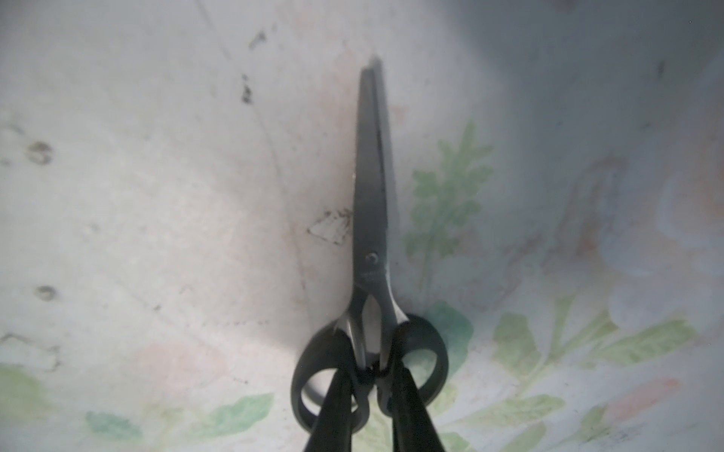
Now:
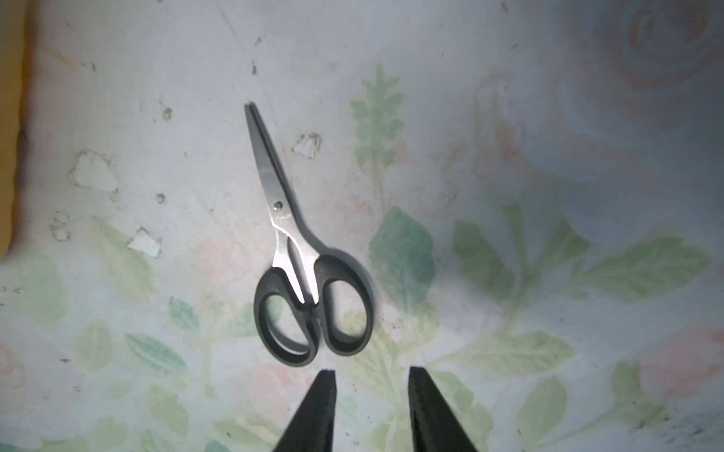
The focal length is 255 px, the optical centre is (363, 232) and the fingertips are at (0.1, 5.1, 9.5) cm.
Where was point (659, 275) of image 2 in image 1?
[655, 347]
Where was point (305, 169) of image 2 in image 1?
[326, 257]
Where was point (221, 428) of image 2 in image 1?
out of view
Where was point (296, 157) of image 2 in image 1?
[313, 241]
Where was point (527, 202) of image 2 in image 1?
[581, 295]
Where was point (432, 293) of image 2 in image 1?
[457, 376]
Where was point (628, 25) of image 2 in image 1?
out of view
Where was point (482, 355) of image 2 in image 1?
[488, 416]
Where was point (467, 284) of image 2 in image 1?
[494, 366]
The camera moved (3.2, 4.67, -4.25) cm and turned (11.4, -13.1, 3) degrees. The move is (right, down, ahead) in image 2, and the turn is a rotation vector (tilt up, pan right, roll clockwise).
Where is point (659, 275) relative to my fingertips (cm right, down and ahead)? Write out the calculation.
In image 1: (655, 347)
Lens distortion: small
Corrected for the turn = (655, 347) rotated by (-11.4, 13.1, -3) degrees = (929, 460)
Parallax in x = 929 - 659 = 270 px
Pixels from centre = 929 - 363 = 566 px
Depth = (focal length · move right - pixels from centre · move ahead) / parallax = (255 · 3.2 - 566 · (-4.25)) / 270 = (816 - (-2405.5)) / 270 = 3221.5 / 270 = 11.9 cm
Right of the camera = (x - centre x) · depth / focal length = (659 - 363) · 11.9 / 255 = 13.8 cm
Down from the camera = (y - centre y) · depth / focal length = (275 - 232) · 11.9 / 255 = 2.0 cm
Offset = (right, down, depth) - fingertips = (13.8, 2.0, 11.9) - (0.1, 5.1, 9.5) = (13.7, -3.1, 2.4) cm
Between the fingers? no
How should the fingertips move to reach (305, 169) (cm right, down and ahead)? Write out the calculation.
In image 1: (326, 257)
Lens distortion: small
Corrected for the turn = (326, 257) rotated by (-11.4, 13.1, -3) degrees = (387, 310)
Parallax in y = 310 - 169 = 141 px
Pixels from centre = 310 - 232 = 78 px
Depth = (focal length · move down - pixels from centre · move ahead) / parallax = (255 · 4.67 - 78 · (-4.25)) / 141 = (1190.85 - (-331.5)) / 141 = 1522.35 / 141 = 10.8 cm
Right of the camera ≈ -2.5 cm
Down from the camera ≈ -2.5 cm
Offset = (right, down, depth) - fingertips = (-2.5, -2.5, 10.8) - (0.1, 5.1, 9.5) = (-2.6, -7.6, 1.3) cm
Between the fingers? no
